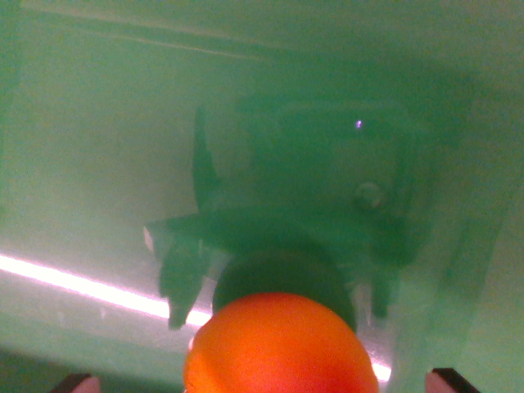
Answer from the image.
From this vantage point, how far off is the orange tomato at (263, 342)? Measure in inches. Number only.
5.3

